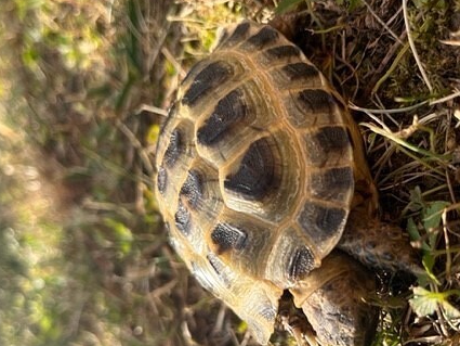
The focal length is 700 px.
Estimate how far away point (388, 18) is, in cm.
28.6
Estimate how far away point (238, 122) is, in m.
0.277
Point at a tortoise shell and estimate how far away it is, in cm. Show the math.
Location: (255, 171)
Opposite edges: (258, 338), (260, 24)
Span in the image = sqrt((260 - 258)^2 + (338 - 24)^2) = 314 px
True span: about 12.5 cm
Depth = focal length * true span / span in the image = 700 * 12.5 / 314 = 27.9 cm
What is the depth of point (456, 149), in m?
0.266
